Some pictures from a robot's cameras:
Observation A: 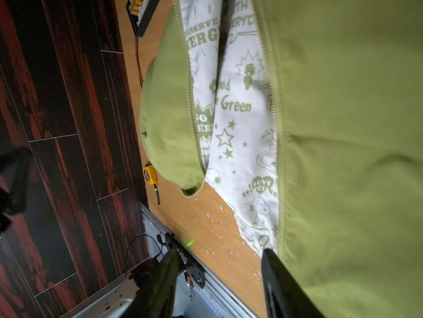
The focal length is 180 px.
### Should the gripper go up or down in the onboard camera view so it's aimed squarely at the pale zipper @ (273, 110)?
up

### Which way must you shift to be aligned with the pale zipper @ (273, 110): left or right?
right

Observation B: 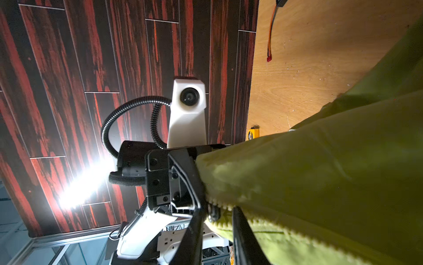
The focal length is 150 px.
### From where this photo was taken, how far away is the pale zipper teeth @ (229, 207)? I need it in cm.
10.1 cm

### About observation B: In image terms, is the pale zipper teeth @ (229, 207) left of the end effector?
nope

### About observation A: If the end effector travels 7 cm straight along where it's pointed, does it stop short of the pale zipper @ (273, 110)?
yep

